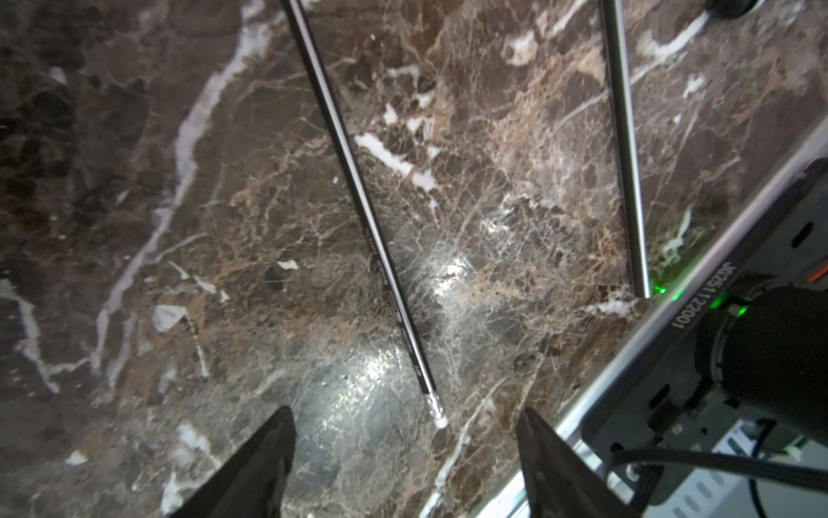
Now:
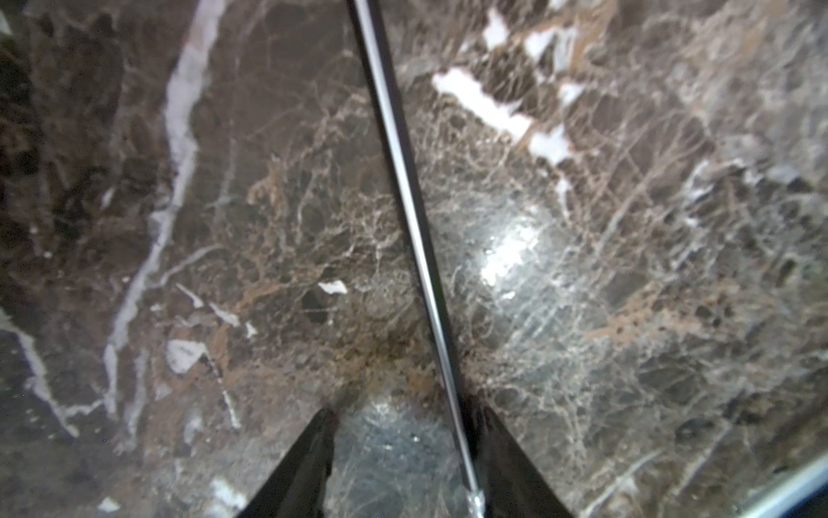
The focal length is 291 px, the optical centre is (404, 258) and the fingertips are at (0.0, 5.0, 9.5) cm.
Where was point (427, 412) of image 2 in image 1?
[352, 355]
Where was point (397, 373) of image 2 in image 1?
[332, 327]
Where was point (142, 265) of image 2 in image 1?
[142, 246]
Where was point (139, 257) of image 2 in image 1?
[141, 240]
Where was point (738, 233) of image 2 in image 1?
[530, 235]
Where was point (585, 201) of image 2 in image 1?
[446, 214]
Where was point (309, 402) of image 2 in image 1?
[266, 352]
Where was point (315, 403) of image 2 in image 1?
[270, 353]
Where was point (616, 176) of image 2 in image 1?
[462, 200]
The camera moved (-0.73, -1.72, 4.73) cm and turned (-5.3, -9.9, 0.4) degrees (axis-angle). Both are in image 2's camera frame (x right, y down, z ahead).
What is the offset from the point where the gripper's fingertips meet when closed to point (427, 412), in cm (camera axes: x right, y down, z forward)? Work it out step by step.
Match in image 1: (352, 355)
Lens distortion: small
Without the rotation = (352, 355) rotated by (5.3, 9.9, -0.4) degrees = (404, 325)
Parallax in y = 325 - 412 = -87 px
Pixels from centre = 325 - 258 = 67 px
Depth = (focal length * move down - pixels from centre * move ahead) / parallax = (291 * (-1.72) - 67 * 4.73) / (-87) = (-500.52 - 316.91) / (-87) = -817.43 / (-87) = 9.4 cm
Right of the camera: about 0.7 cm
Down from the camera: about 4.6 cm
From the fingertips = (right, down, depth) - fingertips = (0.7, 4.6, 9.4) - (0.0, 5.0, 9.5) = (0.7, -0.4, -0.1) cm
Between the fingers? yes
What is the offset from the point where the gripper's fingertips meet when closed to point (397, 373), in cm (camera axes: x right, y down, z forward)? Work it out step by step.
Match in image 1: (332, 327)
Lens distortion: small
Without the rotation = (332, 327) rotated by (5.3, 9.9, -0.4) degrees = (385, 298)
Parallax in y = 298 - 373 = -75 px
Pixels from centre = 298 - 258 = 40 px
Depth = (focal length * move down - pixels from centre * move ahead) / parallax = (291 * (-1.72) - 40 * 4.73) / (-75) = (-500.52 - 189.2) / (-75) = -689.72 / (-75) = 9.2 cm
Right of the camera: about -0.2 cm
Down from the camera: about 3.4 cm
From the fingertips = (right, down, depth) - fingertips = (-0.2, 3.4, 9.2) - (0.0, 5.0, 9.5) = (-0.2, -1.6, -0.3) cm
Between the fingers? maybe
